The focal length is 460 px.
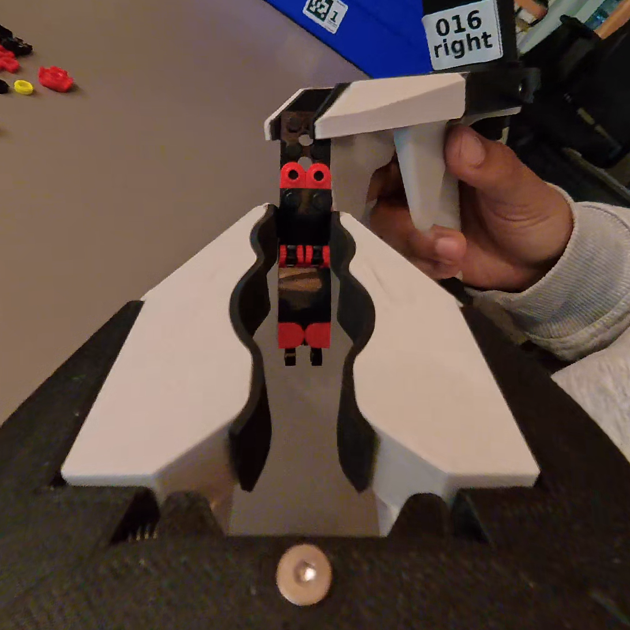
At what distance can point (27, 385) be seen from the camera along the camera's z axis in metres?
0.152

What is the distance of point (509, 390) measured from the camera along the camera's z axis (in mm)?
79

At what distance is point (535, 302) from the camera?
0.263 meters

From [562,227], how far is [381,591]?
0.774 feet

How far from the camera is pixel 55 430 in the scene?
72 mm

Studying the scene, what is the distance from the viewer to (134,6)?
1.033 ft

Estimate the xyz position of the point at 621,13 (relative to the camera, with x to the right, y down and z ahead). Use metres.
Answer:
(1.534, -1.534, 2.151)

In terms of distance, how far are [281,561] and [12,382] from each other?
13.2 cm

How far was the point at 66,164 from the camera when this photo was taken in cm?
20.6

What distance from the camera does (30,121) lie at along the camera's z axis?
0.208m

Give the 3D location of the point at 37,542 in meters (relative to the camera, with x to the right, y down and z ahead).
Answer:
(-0.034, 0.027, 0.060)

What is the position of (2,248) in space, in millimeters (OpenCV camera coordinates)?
(-117, -27, 170)

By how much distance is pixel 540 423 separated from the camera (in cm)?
7.4

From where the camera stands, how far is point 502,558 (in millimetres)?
56
